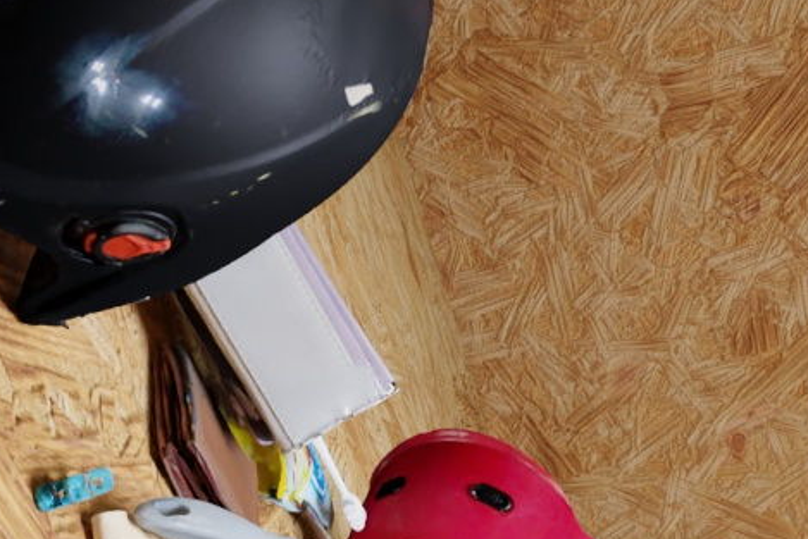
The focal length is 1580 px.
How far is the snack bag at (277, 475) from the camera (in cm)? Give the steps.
Opposite edges: (223, 408), (328, 529)
Physical span ≈ 11.4 cm
Span in the image = √((328 − 223)² + (529 − 408)²) = 160 px
Depth = focal length × physical span / span in the image = 1580 × 11.4 / 160 = 112.6 cm
